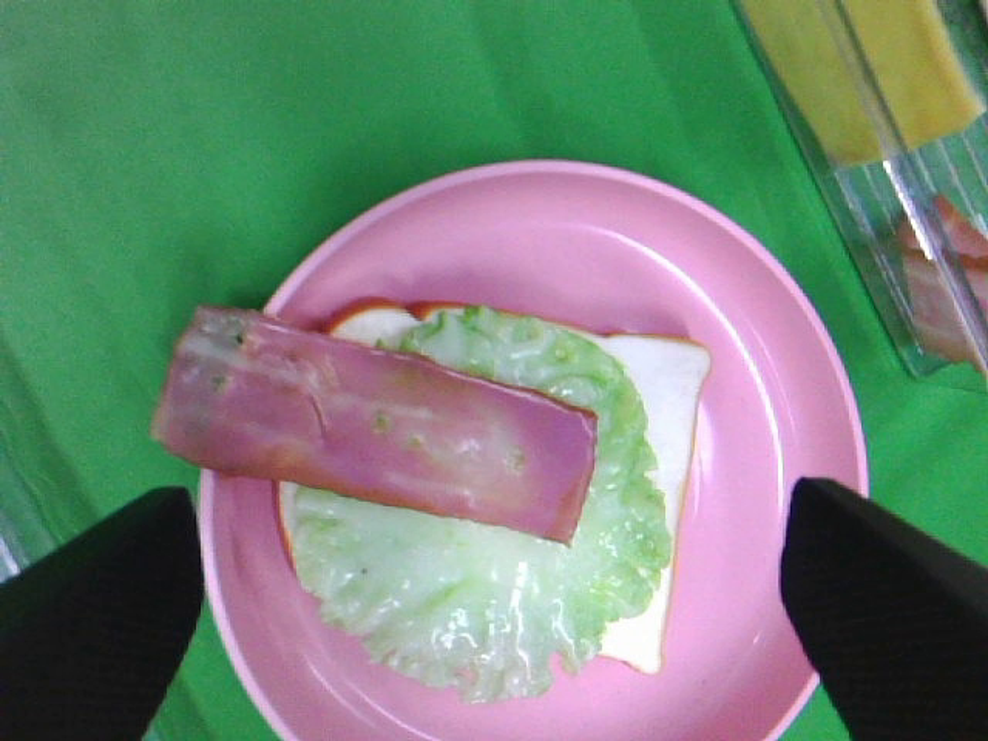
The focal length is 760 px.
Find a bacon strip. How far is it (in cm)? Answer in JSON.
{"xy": [378, 425], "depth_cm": 21.9}
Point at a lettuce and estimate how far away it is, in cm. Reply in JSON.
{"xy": [494, 593], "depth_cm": 23.2}
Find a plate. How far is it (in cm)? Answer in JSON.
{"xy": [757, 324], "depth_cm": 26.1}
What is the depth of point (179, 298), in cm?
24.3
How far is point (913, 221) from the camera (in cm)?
24.6
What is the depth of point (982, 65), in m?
0.30
